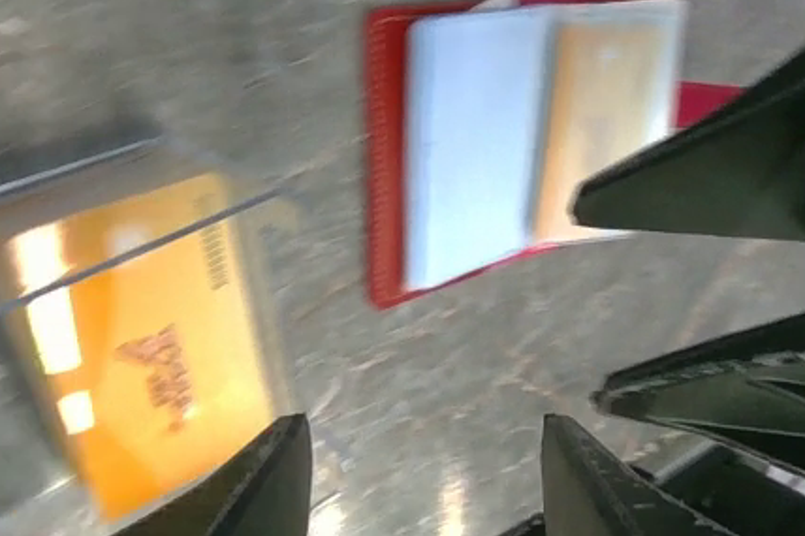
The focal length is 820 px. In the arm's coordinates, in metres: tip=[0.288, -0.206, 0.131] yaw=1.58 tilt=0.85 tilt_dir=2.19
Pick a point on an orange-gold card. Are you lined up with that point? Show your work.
Orange-gold card: at (138, 343)
Going straight down, the gripper lands at: (182, 291)
Offset right in the image ~ -0.013 m
Offset up in the image ~ -0.011 m
Image right, in the arm's axes = (cos(yaw), sin(yaw)) = (cos(1.58), sin(1.58)) = (-0.009, 1.000)
Image up, in the arm's axes = (-sin(yaw), cos(yaw)) = (-1.000, -0.009)
Move = offset right * image right + offset up * image up = -0.013 * (-0.009, 1.000) + (-0.011) * (-1.000, -0.009) = (0.011, -0.013) m
Target = tip + move = (0.288, -0.206) + (0.011, -0.013) = (0.299, -0.219) m
Distance to move = sqrt(0.011**2 + (-0.013)**2) = 0.017 m
Lined up (within 0.02 m)? 0.017 < 0.02, so yes
